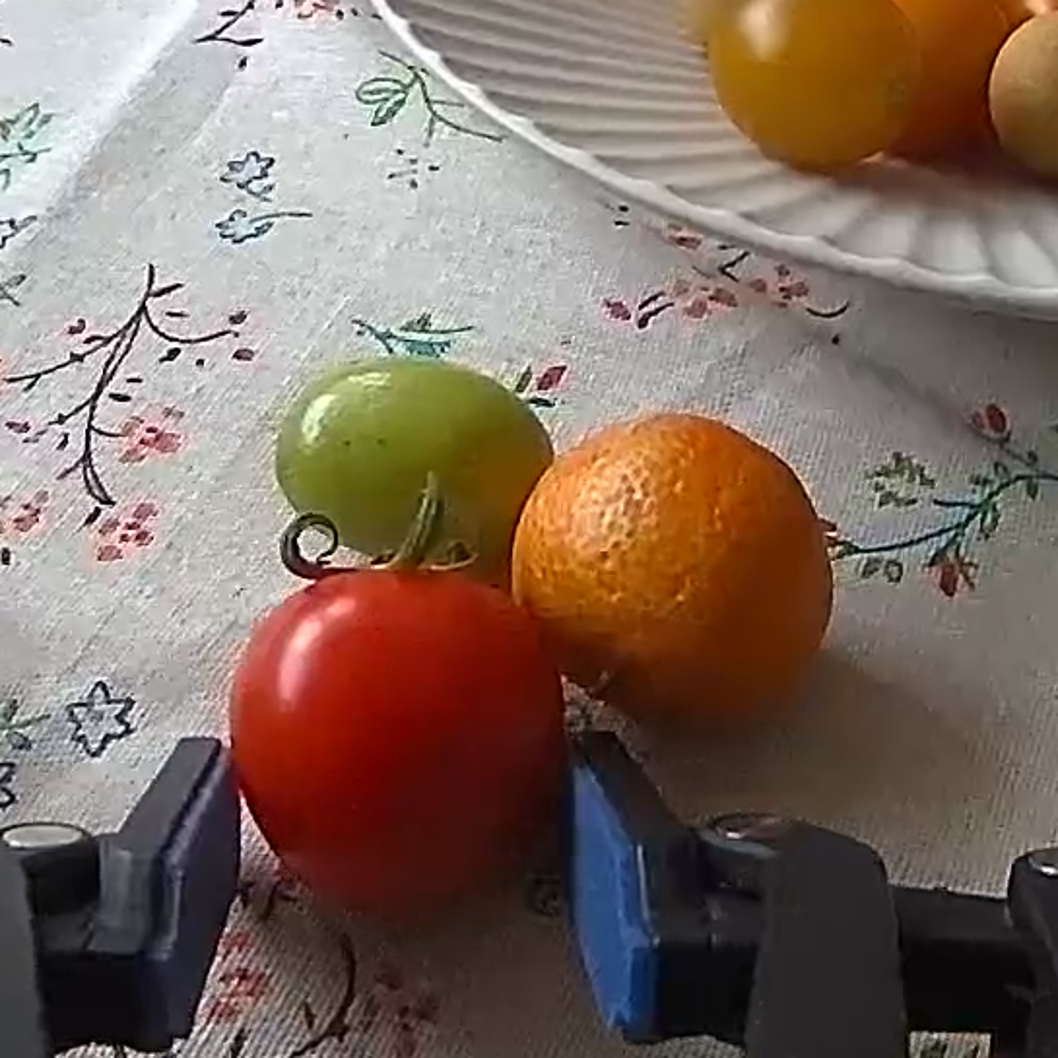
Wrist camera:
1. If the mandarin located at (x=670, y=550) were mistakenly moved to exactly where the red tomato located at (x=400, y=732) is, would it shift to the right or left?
left
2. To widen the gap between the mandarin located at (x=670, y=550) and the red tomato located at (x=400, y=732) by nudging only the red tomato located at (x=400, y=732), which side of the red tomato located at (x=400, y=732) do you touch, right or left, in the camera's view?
right
